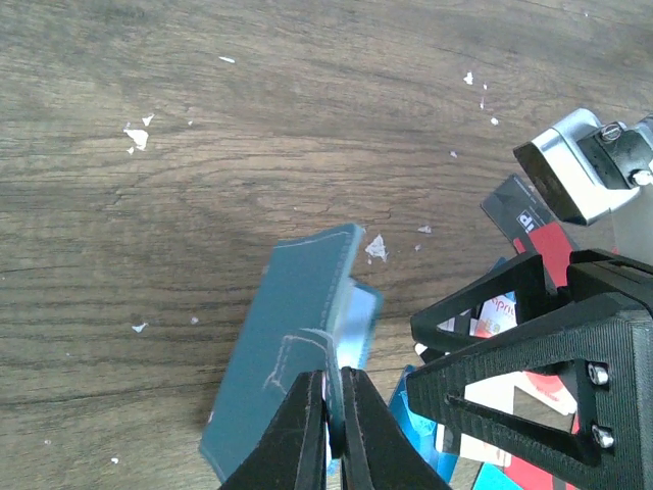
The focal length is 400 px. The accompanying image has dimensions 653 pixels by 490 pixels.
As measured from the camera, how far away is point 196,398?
0.204m

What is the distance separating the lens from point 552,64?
0.398 meters

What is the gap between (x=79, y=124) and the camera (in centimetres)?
23.0

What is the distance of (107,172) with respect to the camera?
226 millimetres

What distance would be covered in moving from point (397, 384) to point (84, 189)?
0.212 metres

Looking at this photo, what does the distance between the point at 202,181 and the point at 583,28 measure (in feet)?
1.496

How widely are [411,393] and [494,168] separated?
0.235 m

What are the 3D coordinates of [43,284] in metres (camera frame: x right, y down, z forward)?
(-0.144, 0.018, 0.199)

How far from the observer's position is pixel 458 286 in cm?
27.8

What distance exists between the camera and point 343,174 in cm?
27.7

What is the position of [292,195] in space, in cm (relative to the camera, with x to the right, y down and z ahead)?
(-2.5, -3.4, 25.9)

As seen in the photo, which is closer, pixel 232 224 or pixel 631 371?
pixel 631 371

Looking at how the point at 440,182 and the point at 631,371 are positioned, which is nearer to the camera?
the point at 631,371

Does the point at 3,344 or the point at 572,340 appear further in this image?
the point at 3,344

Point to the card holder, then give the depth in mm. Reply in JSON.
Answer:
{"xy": [291, 337], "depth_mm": 157}

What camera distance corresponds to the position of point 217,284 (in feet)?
0.743

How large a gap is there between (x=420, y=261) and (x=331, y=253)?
0.438ft

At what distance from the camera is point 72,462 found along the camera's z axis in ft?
0.591
